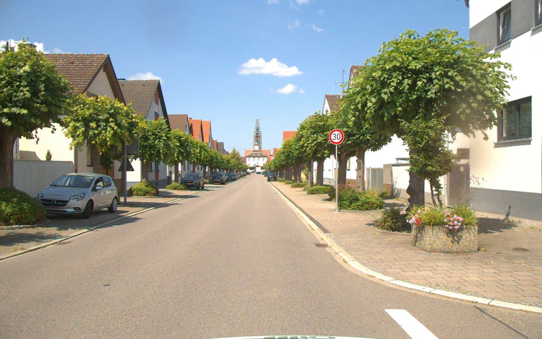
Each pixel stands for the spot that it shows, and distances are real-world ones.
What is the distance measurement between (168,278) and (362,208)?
12789mm

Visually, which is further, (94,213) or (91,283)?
(94,213)

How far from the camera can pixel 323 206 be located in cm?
2256

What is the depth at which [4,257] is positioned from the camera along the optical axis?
9.42 m

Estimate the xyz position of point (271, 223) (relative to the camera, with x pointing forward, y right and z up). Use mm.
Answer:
(15102, -121, -1793)

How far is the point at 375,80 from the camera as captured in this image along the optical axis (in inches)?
416

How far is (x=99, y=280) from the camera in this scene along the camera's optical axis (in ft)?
22.4

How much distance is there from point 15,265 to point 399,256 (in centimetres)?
727

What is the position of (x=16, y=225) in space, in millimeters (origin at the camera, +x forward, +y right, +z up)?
(12679, -7194, -1540)

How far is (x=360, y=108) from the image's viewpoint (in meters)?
11.0

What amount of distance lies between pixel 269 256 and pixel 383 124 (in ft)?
14.7

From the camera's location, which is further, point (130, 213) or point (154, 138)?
point (154, 138)

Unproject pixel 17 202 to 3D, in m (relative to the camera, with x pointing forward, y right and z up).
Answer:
(12.90, -7.29, -0.97)

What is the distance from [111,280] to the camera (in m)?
6.89

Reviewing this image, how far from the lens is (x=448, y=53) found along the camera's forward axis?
9953 mm

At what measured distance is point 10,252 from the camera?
32.3ft

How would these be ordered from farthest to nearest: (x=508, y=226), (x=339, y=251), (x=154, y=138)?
(x=154, y=138)
(x=508, y=226)
(x=339, y=251)

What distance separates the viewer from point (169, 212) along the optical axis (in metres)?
20.5

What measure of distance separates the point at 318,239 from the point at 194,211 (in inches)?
375

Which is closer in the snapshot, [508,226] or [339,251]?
[339,251]

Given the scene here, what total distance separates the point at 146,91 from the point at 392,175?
93.2ft

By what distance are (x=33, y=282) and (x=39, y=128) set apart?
21.1 ft

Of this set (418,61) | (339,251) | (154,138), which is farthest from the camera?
(154,138)
